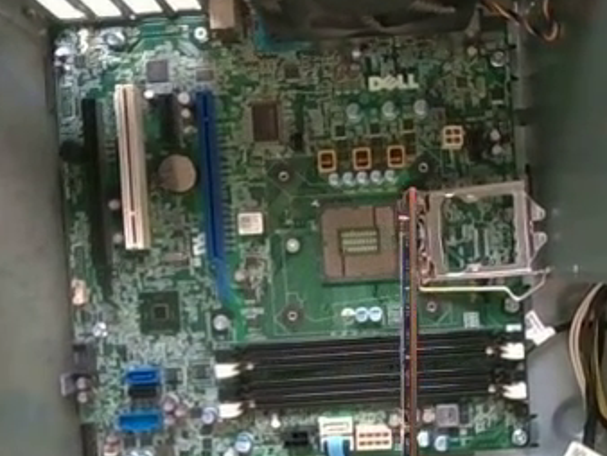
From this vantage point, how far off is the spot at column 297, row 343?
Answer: about 37.5 centimeters
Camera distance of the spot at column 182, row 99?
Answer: about 38.1 centimeters
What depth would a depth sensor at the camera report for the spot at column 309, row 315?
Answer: about 38.1 centimeters
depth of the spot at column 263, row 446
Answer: about 38.1 centimeters
